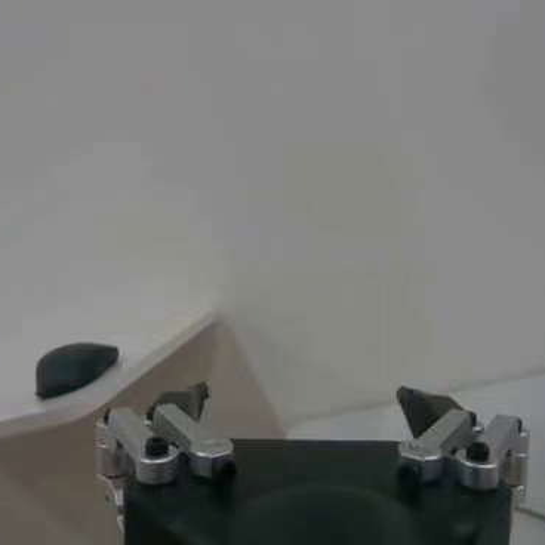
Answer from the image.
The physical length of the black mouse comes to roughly 86 millimeters.
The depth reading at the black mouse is 474 millimeters.
